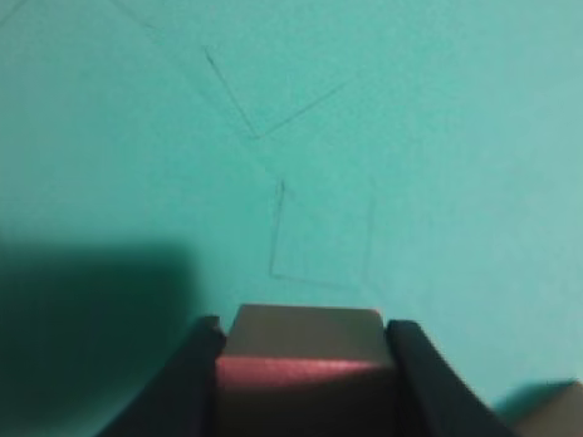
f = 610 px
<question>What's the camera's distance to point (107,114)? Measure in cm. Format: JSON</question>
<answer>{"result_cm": 19.6}</answer>
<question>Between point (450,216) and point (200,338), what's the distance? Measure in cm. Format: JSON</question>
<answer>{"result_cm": 11.6}</answer>
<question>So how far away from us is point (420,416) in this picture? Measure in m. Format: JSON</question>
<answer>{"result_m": 0.086}</answer>
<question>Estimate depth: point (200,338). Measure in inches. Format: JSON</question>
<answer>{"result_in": 4.2}</answer>
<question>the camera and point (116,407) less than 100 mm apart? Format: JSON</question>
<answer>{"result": false}</answer>
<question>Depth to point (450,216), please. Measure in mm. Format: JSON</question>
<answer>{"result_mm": 200}</answer>
